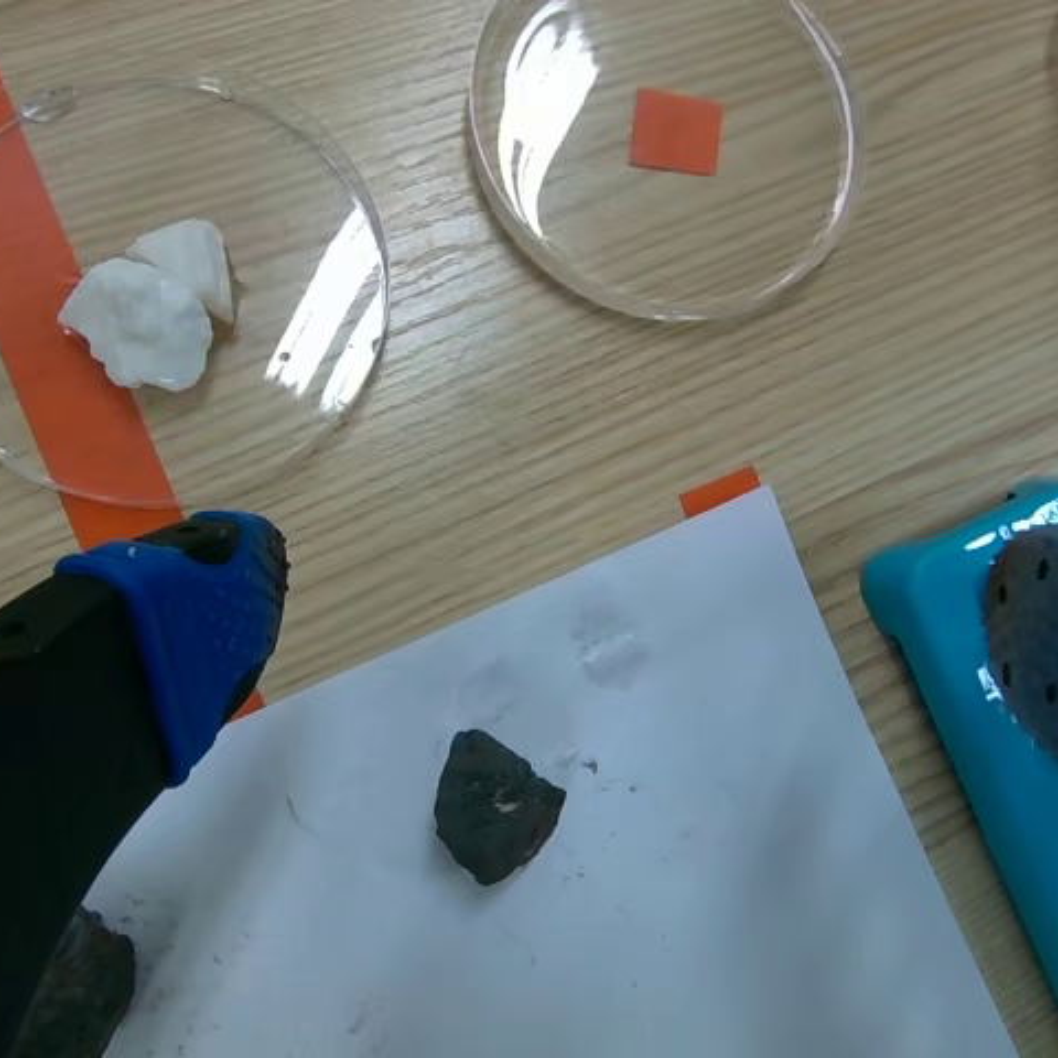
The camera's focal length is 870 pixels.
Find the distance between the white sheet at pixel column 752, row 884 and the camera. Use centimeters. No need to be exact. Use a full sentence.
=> The camera sees the white sheet at pixel column 752, row 884 at a depth of 18 cm.
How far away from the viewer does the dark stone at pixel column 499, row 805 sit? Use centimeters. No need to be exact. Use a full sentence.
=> Measured from the camera, the dark stone at pixel column 499, row 805 is 16 cm away.
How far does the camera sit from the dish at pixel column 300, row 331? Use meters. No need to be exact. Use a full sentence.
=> The camera is separated from the dish at pixel column 300, row 331 by 0.18 m.
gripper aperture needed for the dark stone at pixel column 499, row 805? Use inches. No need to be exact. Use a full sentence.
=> To grasp the dark stone at pixel column 499, row 805, the gripper must open about 1 in.
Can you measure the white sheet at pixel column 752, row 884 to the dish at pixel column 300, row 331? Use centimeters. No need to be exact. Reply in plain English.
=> Straight-line distance, the white sheet at pixel column 752, row 884 to the dish at pixel column 300, row 331: 15 cm.
